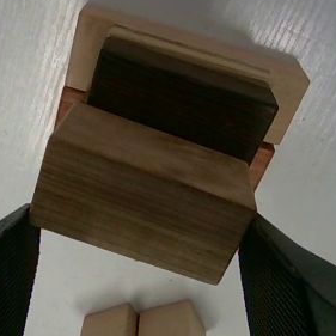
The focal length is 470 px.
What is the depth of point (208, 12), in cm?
17.6
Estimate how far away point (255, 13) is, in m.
0.175
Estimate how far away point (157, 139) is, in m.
0.144
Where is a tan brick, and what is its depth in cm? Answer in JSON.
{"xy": [291, 88], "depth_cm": 17.4}
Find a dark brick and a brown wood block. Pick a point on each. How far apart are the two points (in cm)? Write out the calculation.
Dark brick: pixel (183, 95), depth ≈ 14.8 cm
Brown wood block: pixel (141, 209), depth ≈ 13.1 cm
Offset across the image ≈ 3.6 cm
Depth offset = 14.8 - 13.1 = 1.7 cm
Distance = √(offset across the image² + depth offset²) = √(3.6² + 1.7²) = 4.0 cm
